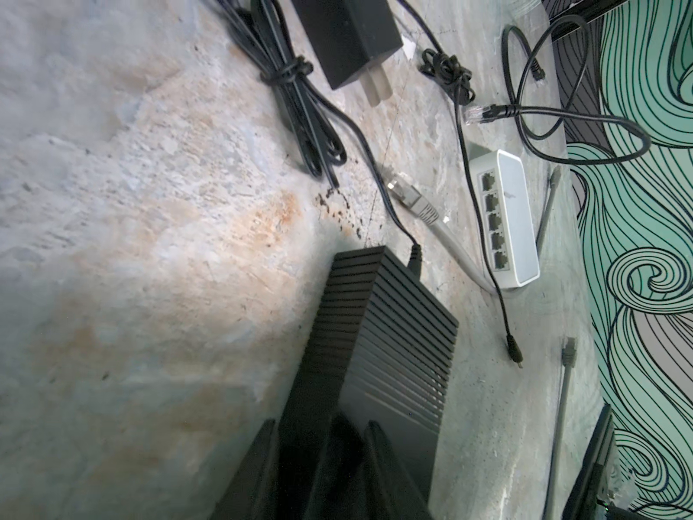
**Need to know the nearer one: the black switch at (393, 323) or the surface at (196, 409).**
The surface at (196, 409)

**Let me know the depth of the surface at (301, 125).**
Approximately 0.119 m

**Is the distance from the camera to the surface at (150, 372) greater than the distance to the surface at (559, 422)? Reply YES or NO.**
NO

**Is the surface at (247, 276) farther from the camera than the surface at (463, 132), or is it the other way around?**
The surface at (463, 132)

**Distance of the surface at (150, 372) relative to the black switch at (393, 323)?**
Approximately 0.079 m

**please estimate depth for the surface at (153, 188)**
Approximately 0.082 m

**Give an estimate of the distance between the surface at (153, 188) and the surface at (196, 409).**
Approximately 0.064 m

